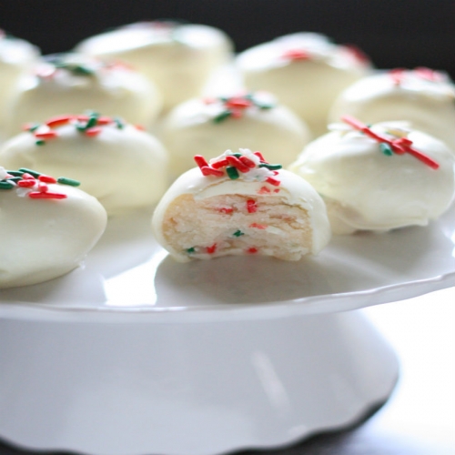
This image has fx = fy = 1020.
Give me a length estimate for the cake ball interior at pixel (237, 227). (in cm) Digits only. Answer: 3.0
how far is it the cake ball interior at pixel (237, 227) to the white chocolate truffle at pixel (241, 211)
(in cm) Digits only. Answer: 0.3
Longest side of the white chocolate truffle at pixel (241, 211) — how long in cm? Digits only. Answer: 3.4
